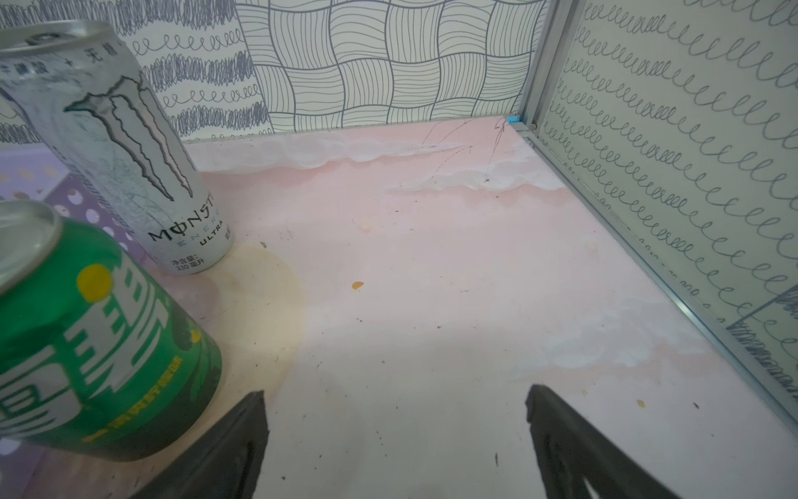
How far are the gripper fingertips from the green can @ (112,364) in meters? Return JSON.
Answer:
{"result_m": 0.11}
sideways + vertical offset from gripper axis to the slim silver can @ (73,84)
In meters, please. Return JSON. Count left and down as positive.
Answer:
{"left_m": 0.15, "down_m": -0.09}
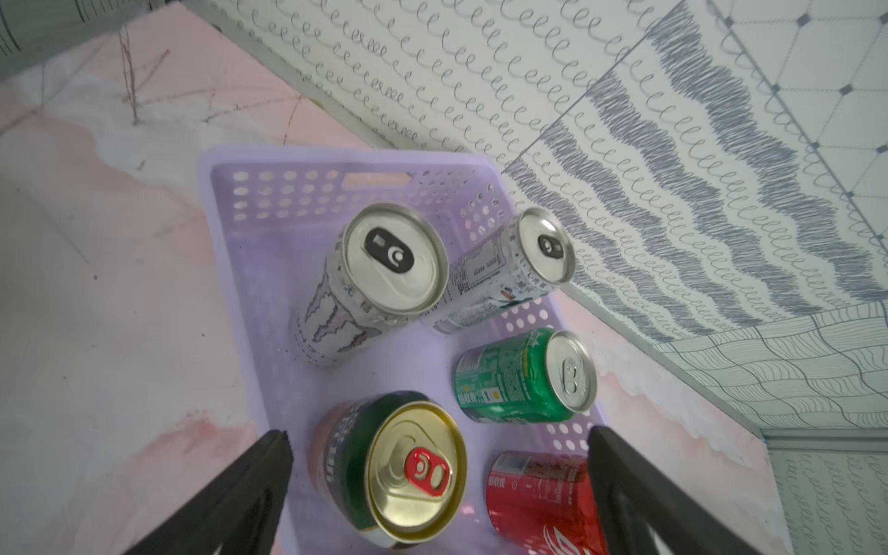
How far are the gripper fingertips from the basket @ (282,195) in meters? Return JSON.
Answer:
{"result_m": 0.21}
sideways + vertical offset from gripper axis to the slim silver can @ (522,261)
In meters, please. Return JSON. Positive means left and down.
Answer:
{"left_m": -0.05, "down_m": 0.00}
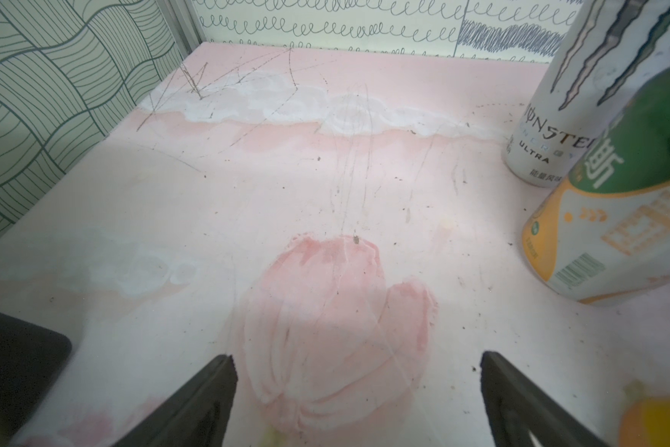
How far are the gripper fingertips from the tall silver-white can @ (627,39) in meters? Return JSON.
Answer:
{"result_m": 0.20}
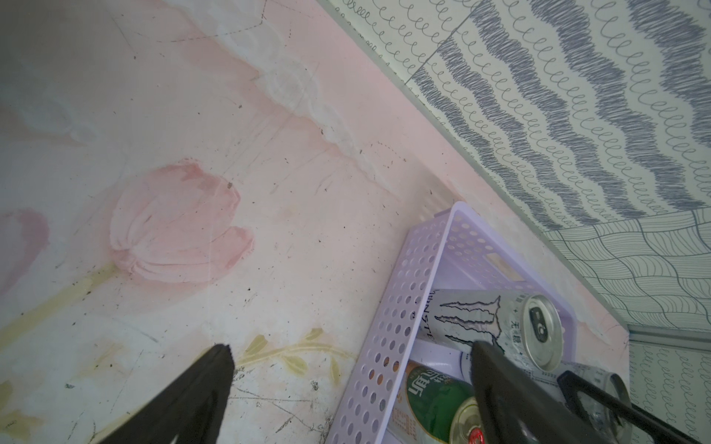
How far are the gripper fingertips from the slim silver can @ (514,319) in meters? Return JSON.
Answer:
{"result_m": 0.16}
